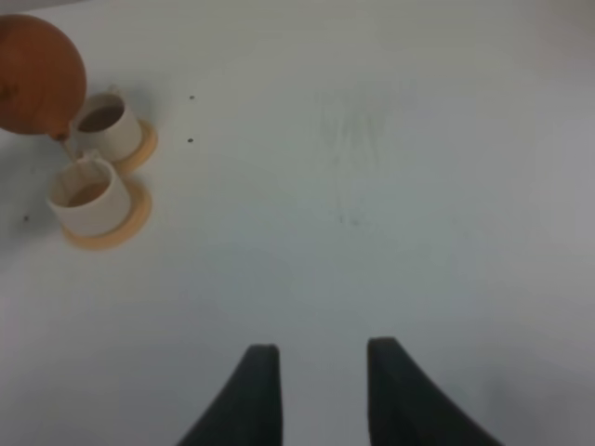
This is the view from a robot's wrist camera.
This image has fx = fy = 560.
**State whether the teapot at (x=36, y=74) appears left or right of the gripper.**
left

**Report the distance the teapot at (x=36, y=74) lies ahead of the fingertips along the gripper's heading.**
317 millimetres

